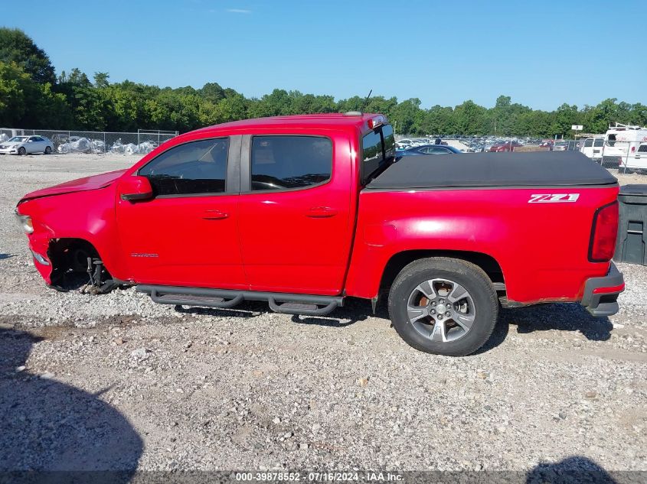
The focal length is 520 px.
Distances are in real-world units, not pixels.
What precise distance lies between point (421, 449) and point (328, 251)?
5.95 feet

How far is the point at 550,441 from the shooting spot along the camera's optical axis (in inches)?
127

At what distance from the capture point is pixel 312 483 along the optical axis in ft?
9.54

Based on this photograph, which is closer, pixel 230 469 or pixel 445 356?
pixel 230 469

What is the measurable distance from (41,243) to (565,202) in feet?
16.5

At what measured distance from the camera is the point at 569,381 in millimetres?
3947

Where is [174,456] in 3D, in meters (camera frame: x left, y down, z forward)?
(0.89, 1.29, 3.13)

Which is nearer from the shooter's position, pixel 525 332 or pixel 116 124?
pixel 525 332

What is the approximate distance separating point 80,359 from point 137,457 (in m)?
1.56

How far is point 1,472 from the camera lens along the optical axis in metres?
2.96

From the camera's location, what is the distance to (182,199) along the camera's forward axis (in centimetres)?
476

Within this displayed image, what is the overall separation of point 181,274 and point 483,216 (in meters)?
2.78

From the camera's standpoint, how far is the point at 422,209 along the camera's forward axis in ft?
13.5

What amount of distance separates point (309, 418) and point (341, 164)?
2026 mm

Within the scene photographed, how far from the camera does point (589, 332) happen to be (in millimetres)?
4836

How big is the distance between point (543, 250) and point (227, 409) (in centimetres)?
260

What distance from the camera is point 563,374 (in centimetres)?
405

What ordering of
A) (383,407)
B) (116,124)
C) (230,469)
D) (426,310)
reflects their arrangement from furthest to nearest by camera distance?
(116,124) → (426,310) → (383,407) → (230,469)

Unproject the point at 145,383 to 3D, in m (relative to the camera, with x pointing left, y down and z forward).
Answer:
(1.35, 1.08, 3.96)

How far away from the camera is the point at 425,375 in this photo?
4055 mm

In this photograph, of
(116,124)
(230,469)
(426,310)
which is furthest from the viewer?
(116,124)

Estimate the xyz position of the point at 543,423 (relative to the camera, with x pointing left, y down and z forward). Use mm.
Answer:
(-1443, 1192, 3422)

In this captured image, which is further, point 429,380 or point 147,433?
point 429,380
